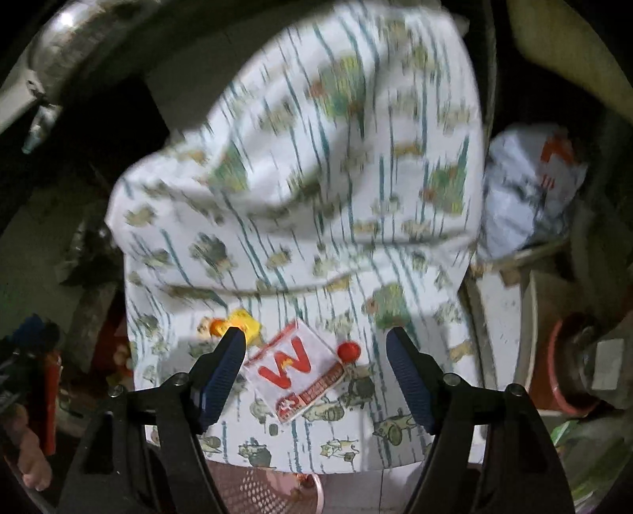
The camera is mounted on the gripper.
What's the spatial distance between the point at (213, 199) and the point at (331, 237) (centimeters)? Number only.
18.3
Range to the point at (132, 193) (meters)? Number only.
0.222
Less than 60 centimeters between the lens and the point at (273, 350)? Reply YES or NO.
YES
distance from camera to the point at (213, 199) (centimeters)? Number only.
24.5
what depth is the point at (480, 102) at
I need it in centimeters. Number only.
22.7
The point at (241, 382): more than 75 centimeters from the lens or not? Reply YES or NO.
NO
